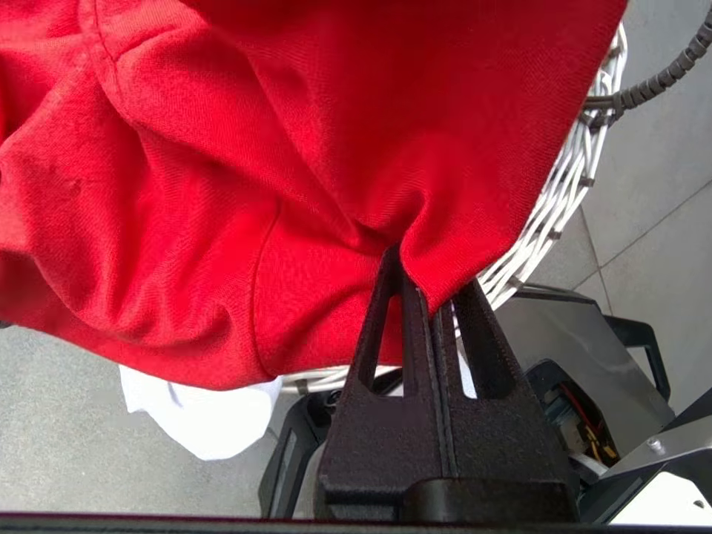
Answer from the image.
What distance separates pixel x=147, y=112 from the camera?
around 0.141 metres
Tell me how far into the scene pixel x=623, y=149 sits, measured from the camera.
around 0.813 metres
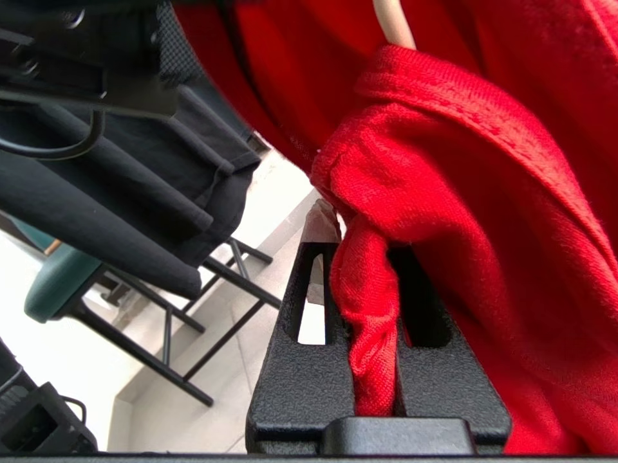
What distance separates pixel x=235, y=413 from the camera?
around 1.242 metres
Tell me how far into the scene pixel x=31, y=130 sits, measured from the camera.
around 0.510 metres
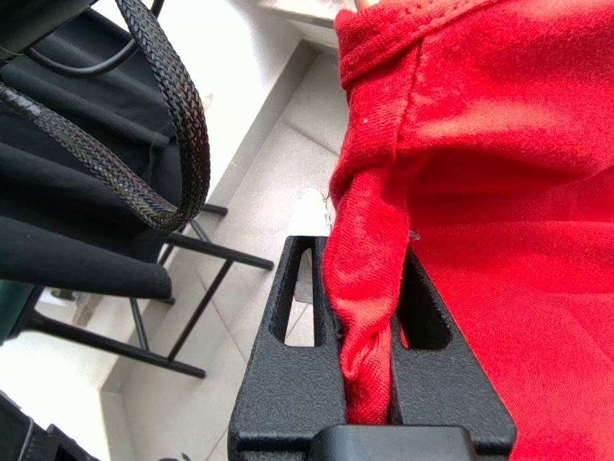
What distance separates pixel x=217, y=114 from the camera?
around 1.504 metres
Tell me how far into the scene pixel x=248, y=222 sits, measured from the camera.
around 1.507 metres
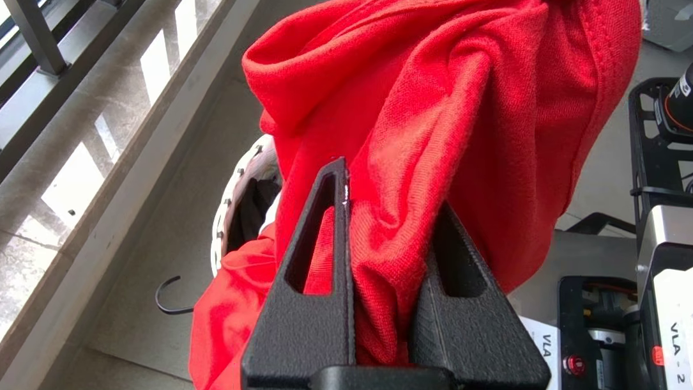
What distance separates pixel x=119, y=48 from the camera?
around 0.581 metres
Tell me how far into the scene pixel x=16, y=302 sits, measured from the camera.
around 0.429 metres
